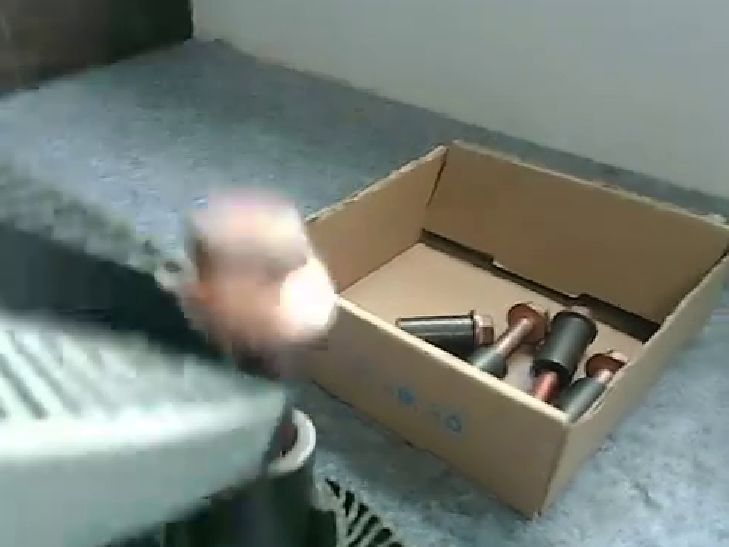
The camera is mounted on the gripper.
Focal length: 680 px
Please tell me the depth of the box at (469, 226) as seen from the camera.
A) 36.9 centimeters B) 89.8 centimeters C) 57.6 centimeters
A
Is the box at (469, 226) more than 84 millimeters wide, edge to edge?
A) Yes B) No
A
